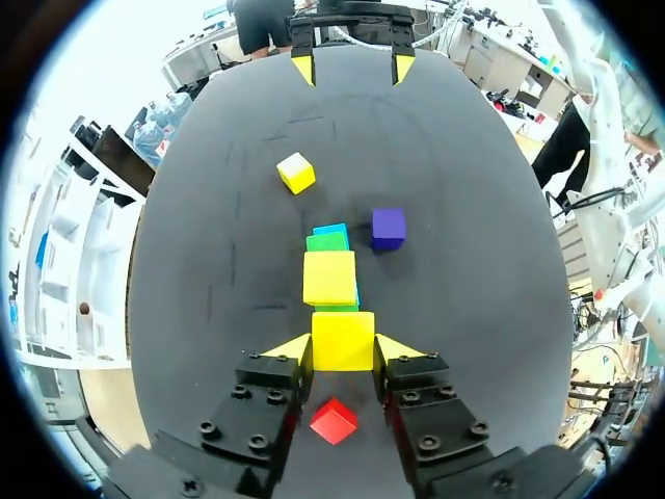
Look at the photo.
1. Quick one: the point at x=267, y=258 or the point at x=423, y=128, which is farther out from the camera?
the point at x=423, y=128
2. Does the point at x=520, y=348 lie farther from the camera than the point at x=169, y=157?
no
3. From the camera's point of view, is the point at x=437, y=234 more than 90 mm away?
yes
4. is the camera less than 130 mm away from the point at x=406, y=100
no
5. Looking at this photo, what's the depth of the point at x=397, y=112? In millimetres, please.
around 288 mm
